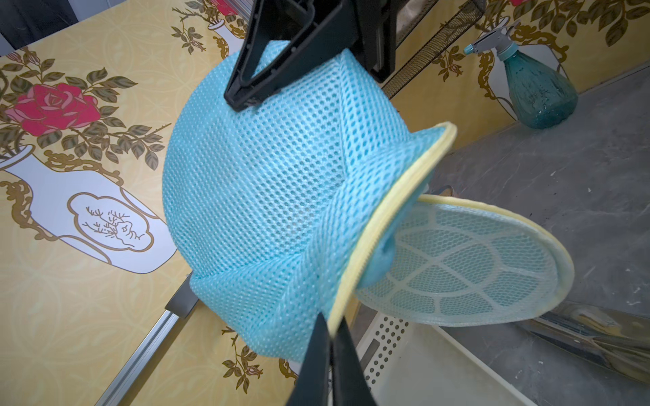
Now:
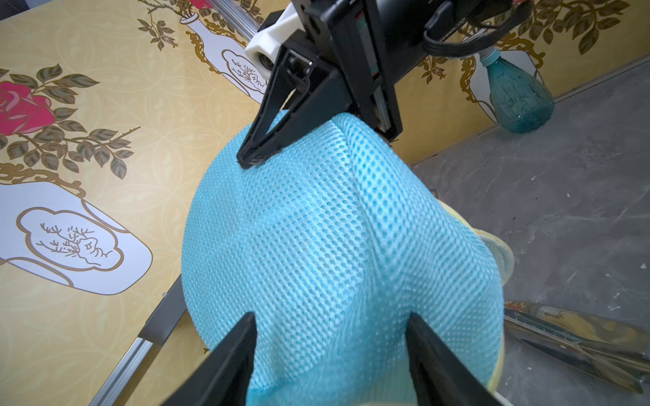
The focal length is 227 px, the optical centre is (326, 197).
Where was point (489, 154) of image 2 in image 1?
[507, 150]
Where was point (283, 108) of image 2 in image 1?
moved
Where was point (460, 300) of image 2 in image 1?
moved
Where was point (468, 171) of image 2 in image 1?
[485, 168]
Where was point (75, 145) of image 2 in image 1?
[116, 139]
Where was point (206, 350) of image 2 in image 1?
[224, 331]
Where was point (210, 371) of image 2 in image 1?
on the gripper
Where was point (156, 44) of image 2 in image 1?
[187, 48]
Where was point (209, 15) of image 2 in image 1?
[234, 21]
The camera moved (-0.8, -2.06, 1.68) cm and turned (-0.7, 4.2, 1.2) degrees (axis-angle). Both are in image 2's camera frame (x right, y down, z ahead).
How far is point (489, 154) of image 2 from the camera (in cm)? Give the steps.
In image 1: (507, 150)
Lens distortion: small
With the camera's turn undone = (507, 150) rotated by (0.7, -4.2, -1.2) degrees = (481, 146)
Shift in x = 481 - 489 = -8 px, too small to triangulate
Depth ≈ 54.7 cm
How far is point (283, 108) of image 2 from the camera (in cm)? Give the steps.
In image 1: it moved, so can't triangulate
Depth ≈ 16.0 cm
